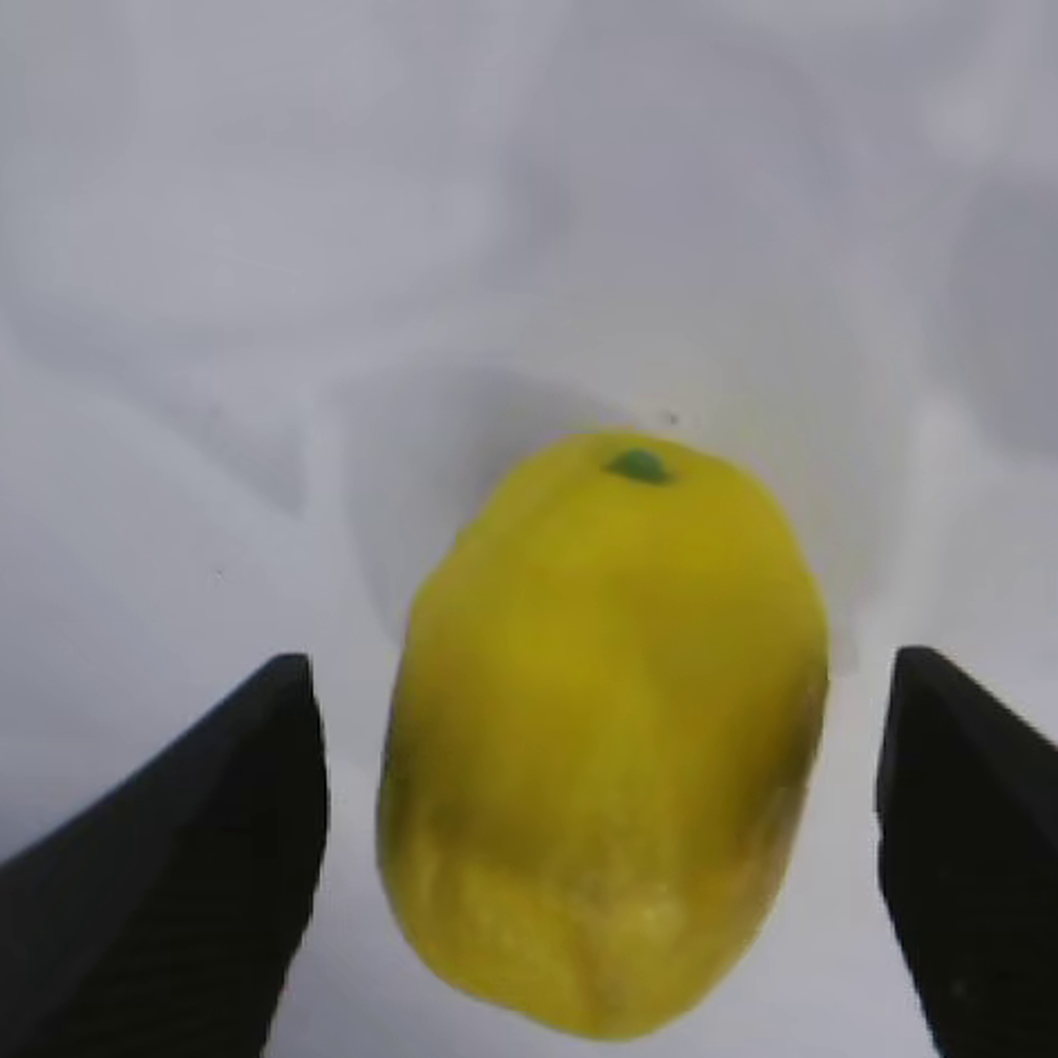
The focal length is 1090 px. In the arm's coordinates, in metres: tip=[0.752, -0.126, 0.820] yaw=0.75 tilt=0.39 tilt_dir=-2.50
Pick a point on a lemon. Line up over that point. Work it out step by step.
Lemon: at (600, 763)
Going straight down, the gripper lands at: (593, 726)
Error right in the picture ≈ 0.006 m
Error up in the picture ≈ 0.007 m, after correcting for the viewing angle (in raw pixels, the point is below the landing spot)
Picture right, in the arm's axes = (cos(yaw), sin(yaw)) = (cos(0.75), sin(0.75)) = (0.732, 0.682)
Picture up, in the arm's axes = (-sin(yaw), cos(yaw)) = (-0.682, 0.732)
Move = error right × picture right + error up × picture up = 0.006 × (0.732, 0.682) + 0.007 × (-0.682, 0.732) = (0.000, 0.009) m
New position = tip + move = (0.752, -0.126) + (0.000, 0.009) = (0.752, -0.117) m
Distance to move = √(0.000² + 0.009²) = 0.009 m
Lined up to begin with (within 0.02 m)? 0.009 < 0.02, so yes
